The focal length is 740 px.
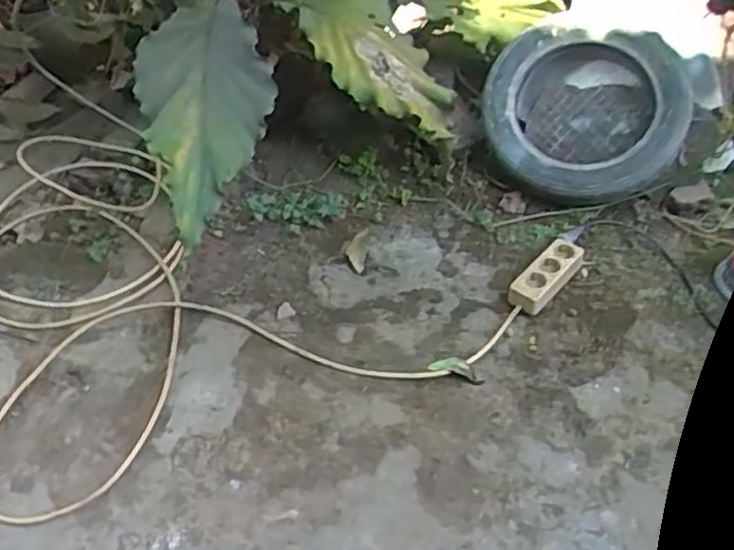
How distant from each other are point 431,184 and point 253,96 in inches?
15.56

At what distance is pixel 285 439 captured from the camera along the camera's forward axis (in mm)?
1130

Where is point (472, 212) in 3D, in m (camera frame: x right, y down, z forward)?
(0.192, -0.113, 1.340)

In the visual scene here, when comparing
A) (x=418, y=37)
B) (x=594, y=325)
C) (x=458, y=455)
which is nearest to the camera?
(x=458, y=455)

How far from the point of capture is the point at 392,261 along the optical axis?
4.319 ft

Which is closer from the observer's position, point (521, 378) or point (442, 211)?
point (521, 378)

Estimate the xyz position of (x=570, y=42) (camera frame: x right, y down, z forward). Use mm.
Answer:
(379, -434, 1377)

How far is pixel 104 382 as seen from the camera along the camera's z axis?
1.227 metres

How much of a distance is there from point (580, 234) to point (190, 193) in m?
0.662

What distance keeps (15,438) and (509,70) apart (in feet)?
3.435

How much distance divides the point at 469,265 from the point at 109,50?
0.980 m

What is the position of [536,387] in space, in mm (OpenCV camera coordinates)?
(262, 174, 1144)

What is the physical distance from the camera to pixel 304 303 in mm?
1272

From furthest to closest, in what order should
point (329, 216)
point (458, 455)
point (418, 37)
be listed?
point (418, 37) > point (329, 216) > point (458, 455)

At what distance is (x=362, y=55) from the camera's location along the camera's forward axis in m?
1.274

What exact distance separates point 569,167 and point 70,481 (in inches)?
38.57

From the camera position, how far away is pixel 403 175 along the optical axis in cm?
145.0

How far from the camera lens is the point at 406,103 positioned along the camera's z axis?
4.178 ft

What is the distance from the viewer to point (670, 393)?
110.0 centimetres

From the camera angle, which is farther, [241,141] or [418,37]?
[418,37]

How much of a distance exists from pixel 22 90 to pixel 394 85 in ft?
2.867

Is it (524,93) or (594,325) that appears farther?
(524,93)

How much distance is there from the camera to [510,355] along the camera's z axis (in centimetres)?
118.1
